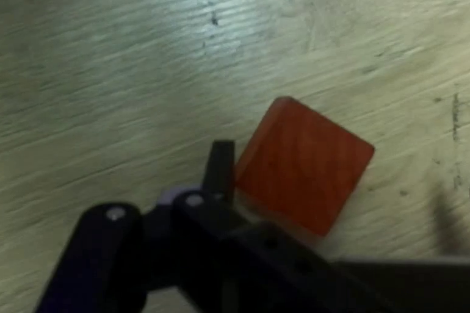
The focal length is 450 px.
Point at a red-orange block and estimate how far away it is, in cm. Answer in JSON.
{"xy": [303, 161], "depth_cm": 16.9}
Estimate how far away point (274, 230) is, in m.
0.097
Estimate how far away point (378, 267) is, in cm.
9.6
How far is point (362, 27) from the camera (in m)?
0.207
